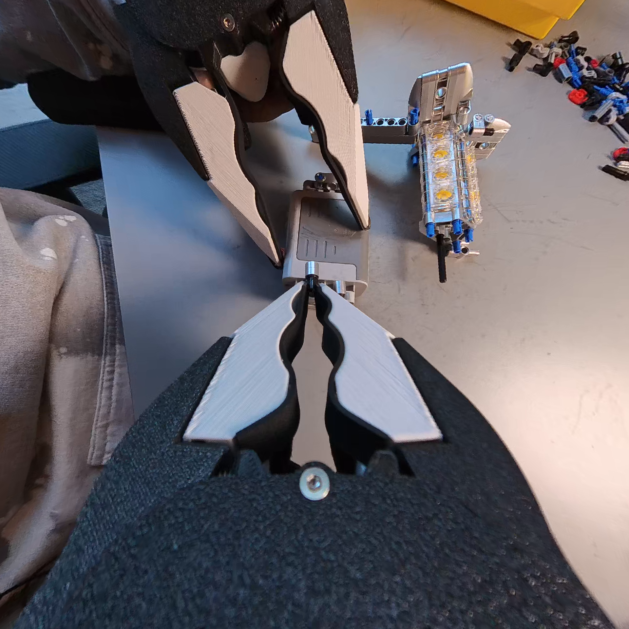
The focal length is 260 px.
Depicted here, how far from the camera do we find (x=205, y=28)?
0.386 feet

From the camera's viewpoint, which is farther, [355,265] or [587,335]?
[587,335]

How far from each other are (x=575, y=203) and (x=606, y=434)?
181mm

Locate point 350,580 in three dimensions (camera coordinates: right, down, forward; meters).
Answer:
(0.005, 0.041, 0.040)

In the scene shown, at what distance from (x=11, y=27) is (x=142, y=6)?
0.17 meters

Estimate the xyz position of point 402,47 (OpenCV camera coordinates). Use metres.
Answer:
(0.086, -0.263, 0.260)

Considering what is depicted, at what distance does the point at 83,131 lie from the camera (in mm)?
321

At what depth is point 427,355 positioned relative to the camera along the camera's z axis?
0.19 meters

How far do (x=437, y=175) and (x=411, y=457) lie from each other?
0.605 ft

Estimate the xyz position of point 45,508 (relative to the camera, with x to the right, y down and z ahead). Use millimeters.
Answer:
(-162, 117, 159)

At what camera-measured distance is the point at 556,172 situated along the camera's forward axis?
230 mm

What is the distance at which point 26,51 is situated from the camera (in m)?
0.20

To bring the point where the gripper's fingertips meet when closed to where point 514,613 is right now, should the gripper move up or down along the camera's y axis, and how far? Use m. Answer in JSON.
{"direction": "down", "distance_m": 0.057}

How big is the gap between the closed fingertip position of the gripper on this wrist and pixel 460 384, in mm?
124

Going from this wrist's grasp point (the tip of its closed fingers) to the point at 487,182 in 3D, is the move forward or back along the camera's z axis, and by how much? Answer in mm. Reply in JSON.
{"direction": "forward", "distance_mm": 72}

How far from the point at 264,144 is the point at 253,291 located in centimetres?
13.3

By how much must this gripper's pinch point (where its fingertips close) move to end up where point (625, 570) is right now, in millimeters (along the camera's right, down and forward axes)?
(189, 170, 8)

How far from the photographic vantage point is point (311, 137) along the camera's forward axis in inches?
9.07

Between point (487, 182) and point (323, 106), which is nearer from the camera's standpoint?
point (323, 106)

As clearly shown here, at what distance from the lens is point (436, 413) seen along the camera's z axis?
0.07 meters

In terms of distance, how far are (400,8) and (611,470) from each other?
443mm

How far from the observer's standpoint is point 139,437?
0.06 metres

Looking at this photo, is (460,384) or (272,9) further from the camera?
(460,384)

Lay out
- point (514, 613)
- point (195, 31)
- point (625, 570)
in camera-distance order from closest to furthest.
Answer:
point (514, 613)
point (195, 31)
point (625, 570)

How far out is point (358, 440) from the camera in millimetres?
69

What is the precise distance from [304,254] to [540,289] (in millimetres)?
185

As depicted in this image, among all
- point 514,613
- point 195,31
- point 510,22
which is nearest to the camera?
point 514,613
